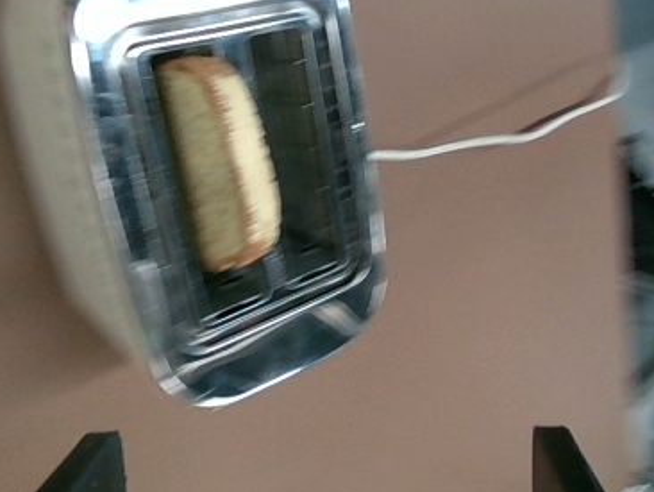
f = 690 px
- How far must the fingertips go to be at the bread at (220, 185), in centimetres? Number only.
= 17.9
